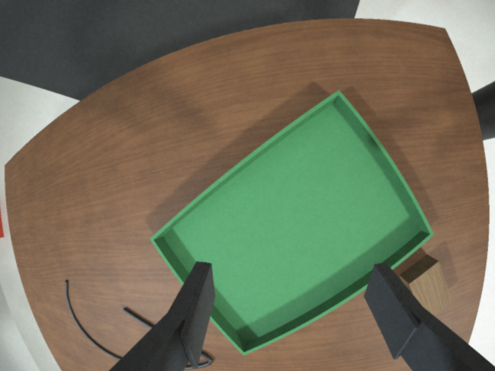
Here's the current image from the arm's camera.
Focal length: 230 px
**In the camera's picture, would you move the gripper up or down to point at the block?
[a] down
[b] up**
a

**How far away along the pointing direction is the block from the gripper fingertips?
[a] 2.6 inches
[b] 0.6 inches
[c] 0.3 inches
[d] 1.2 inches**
a

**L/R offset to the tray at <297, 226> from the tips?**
0.7 inches right.

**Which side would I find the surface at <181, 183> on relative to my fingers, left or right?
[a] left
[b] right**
a

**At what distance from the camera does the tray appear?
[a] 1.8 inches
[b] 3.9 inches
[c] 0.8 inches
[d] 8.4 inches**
d

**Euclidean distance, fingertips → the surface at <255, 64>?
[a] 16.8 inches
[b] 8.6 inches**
b

